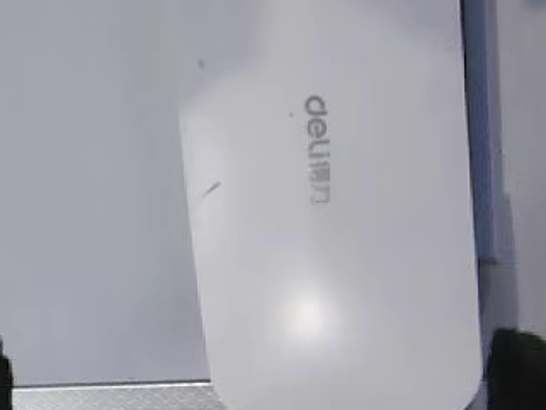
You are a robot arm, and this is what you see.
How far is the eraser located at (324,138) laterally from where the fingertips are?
Right by 18 mm

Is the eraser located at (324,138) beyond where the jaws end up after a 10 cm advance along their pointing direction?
No

